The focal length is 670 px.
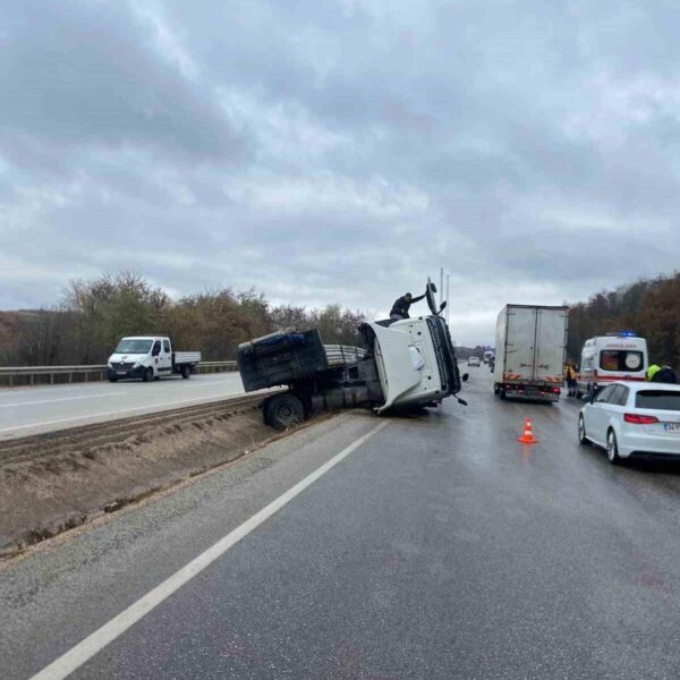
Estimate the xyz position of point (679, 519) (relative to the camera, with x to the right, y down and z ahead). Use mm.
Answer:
(3693, 1954, 7328)

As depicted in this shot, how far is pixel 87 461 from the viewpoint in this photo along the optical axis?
10.2 m

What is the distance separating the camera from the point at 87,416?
15.6 metres

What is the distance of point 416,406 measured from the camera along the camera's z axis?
18984mm

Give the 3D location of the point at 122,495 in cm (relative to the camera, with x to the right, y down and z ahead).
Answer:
(-317, 228, 984)

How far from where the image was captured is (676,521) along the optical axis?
23.7ft

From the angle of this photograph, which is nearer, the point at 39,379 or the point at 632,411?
the point at 632,411

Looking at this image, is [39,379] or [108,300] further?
[108,300]

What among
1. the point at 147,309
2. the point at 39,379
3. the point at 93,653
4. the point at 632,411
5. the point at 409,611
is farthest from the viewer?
the point at 147,309

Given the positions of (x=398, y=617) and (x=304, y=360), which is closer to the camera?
(x=398, y=617)

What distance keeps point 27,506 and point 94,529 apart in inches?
108

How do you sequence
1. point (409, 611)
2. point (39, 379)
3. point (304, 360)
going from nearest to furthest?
point (409, 611) → point (304, 360) → point (39, 379)

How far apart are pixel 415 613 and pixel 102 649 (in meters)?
1.92

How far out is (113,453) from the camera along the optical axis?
10.9 m

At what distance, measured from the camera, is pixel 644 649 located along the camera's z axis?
395 centimetres

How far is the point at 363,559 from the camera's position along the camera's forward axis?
5457 mm

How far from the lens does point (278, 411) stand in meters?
17.8

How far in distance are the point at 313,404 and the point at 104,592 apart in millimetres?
13020

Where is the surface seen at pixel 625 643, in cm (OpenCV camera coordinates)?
(171, 182, 404)

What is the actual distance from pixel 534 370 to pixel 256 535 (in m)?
20.7

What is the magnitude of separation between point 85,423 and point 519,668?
12.2m

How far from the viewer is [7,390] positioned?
25484mm

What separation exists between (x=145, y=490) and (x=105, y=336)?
36.4m
